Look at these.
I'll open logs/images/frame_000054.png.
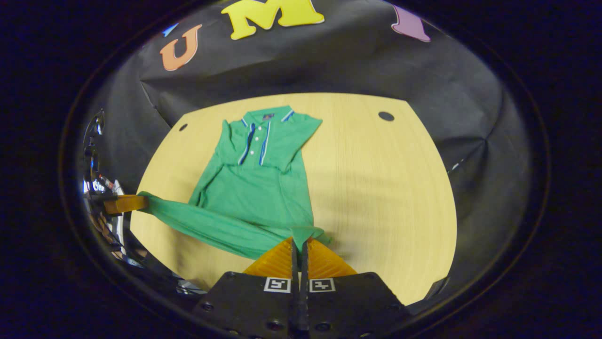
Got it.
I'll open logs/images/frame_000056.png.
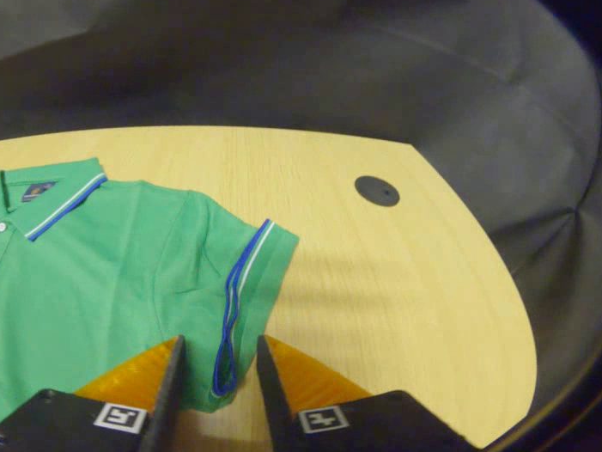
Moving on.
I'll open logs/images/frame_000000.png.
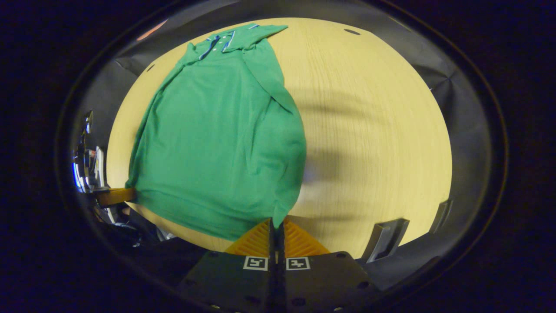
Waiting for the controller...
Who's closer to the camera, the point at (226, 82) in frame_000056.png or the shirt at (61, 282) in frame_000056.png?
shirt at (61, 282) in frame_000056.png
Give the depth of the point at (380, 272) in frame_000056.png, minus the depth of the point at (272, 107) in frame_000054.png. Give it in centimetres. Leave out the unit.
-26.5
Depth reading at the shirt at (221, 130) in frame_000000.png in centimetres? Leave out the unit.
15.1
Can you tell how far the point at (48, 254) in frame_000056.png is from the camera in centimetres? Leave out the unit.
14.1
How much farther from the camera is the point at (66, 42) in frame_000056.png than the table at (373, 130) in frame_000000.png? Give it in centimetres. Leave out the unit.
5.8
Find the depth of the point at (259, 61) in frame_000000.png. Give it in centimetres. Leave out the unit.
16.2
